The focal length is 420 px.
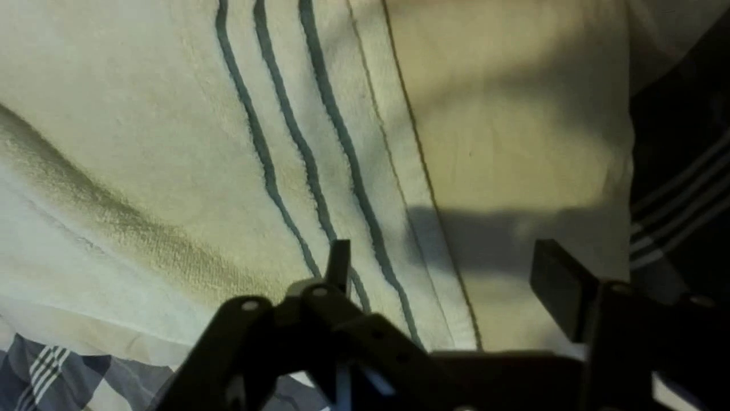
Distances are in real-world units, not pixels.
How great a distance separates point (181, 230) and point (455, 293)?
0.184 meters

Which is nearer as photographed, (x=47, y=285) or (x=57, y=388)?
(x=47, y=285)

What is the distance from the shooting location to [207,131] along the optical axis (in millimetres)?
248

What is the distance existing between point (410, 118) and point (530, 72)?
0.201ft

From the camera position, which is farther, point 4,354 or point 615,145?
point 4,354

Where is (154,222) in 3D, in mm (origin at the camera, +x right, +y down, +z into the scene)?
(-147, 10, 287)

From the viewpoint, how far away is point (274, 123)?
9.22 inches

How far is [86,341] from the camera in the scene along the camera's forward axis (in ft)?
1.325

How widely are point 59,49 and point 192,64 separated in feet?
0.357

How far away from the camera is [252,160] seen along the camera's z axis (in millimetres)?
244

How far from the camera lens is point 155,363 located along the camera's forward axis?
39.1cm

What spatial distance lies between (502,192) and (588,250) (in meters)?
0.061

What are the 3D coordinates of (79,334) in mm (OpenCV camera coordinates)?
(-274, 119, 399)

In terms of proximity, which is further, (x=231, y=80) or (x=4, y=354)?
(x=4, y=354)

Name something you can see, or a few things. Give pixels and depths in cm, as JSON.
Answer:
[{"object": "cream pillow", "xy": [514, 149], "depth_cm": 21.3}]

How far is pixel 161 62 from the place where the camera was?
0.249 m

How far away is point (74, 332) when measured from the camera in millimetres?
400

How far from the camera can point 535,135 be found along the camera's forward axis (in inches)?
8.31
